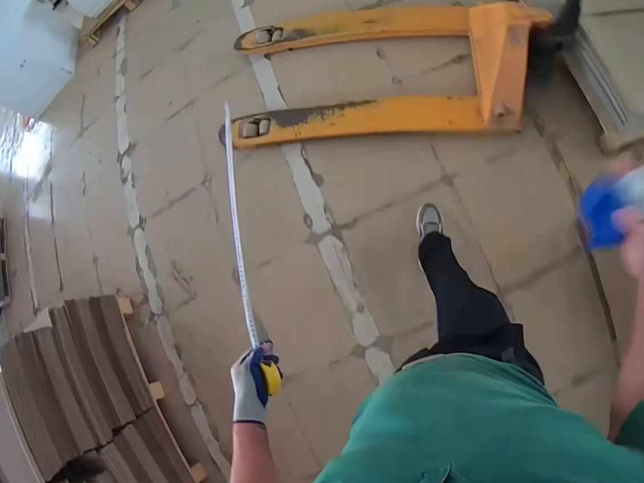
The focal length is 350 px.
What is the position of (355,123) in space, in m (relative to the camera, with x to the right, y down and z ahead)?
(0.123, -0.462, 1.311)

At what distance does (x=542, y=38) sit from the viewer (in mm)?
885

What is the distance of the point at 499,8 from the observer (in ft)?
2.795

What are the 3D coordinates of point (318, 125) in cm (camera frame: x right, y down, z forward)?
(-2.2, -46.6, 136.0)

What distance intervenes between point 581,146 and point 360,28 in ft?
3.508

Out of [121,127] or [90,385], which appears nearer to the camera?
[90,385]

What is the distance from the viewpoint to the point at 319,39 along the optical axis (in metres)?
1.399

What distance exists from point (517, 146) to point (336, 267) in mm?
857

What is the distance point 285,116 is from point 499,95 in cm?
84.5

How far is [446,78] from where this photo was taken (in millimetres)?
1261

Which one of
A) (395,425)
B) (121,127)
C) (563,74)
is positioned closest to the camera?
(395,425)

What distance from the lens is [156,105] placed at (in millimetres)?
1644

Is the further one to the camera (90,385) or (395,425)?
(90,385)

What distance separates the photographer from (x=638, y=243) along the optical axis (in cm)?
29.0

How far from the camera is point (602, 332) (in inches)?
39.19

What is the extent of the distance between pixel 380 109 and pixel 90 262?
5.755 ft

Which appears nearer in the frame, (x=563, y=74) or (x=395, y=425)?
(x=395, y=425)

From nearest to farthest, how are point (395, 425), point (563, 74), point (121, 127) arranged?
point (395, 425) → point (563, 74) → point (121, 127)

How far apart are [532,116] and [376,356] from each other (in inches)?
45.13

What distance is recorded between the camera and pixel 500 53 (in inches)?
37.27

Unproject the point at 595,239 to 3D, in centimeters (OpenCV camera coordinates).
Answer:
(34.2, -0.7, 34.4)

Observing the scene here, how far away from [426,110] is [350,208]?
18.93 inches

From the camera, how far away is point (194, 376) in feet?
4.924
